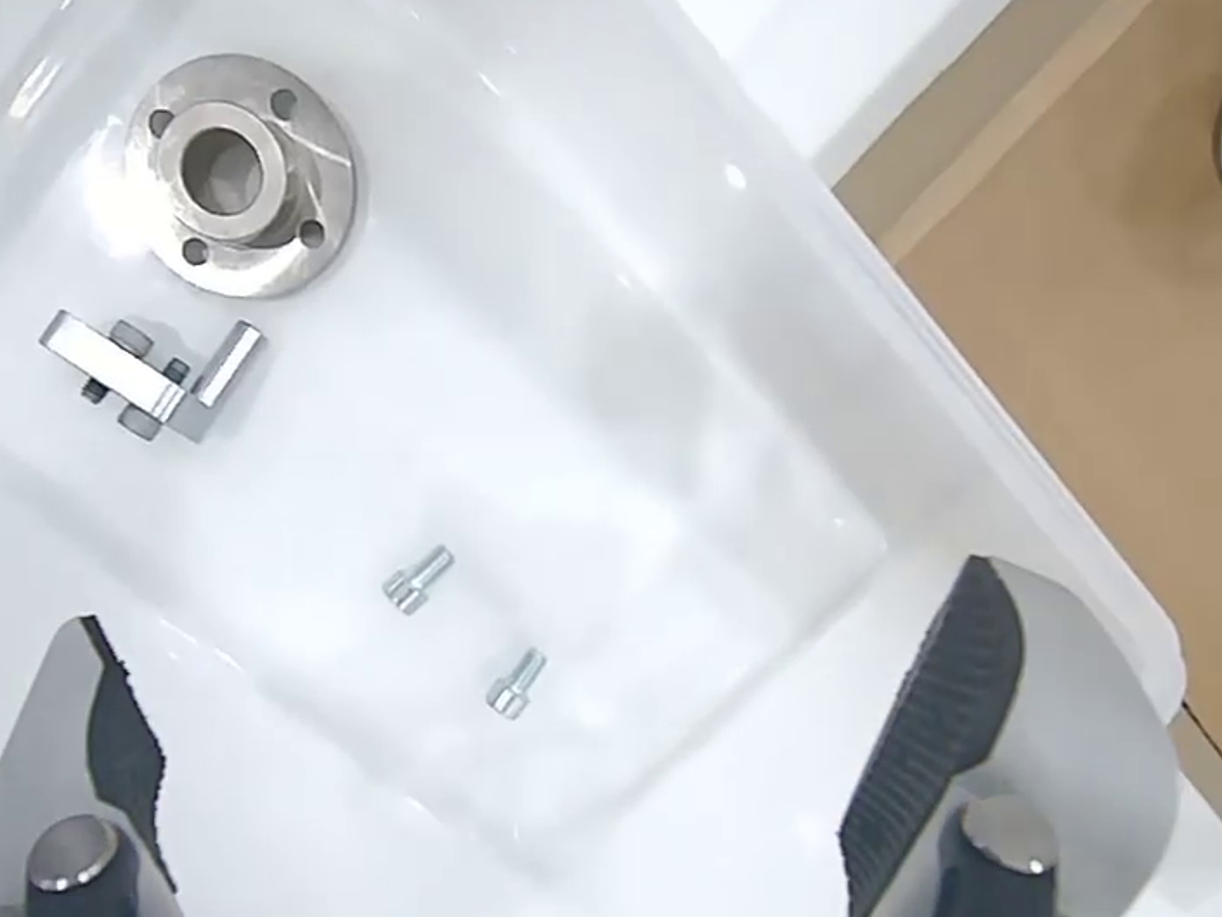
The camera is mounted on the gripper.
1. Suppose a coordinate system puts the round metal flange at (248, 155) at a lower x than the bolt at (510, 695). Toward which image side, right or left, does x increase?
right
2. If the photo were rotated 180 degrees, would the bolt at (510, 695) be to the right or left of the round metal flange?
left
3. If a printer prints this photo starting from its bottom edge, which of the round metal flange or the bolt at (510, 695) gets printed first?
the bolt
